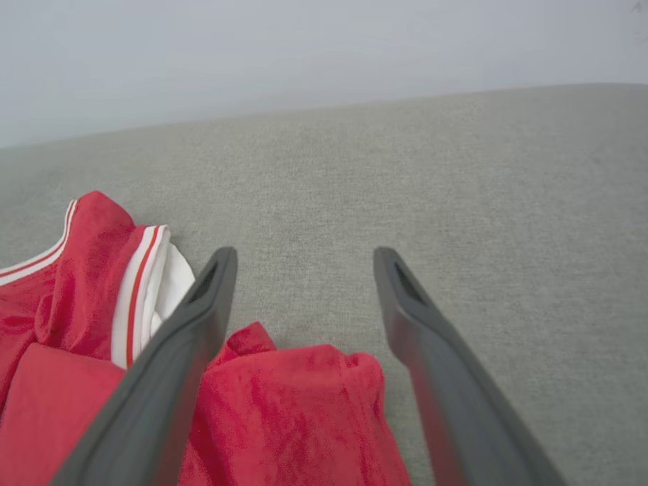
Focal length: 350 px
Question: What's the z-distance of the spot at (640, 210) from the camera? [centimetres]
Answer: 23.9 centimetres

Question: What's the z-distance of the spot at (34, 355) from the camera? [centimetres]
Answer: 17.7 centimetres

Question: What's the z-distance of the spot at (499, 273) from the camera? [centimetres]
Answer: 21.6 centimetres

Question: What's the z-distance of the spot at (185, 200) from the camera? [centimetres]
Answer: 29.6 centimetres

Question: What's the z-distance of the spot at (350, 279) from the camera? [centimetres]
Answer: 22.3 centimetres

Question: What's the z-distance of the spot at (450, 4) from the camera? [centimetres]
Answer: 45.1 centimetres

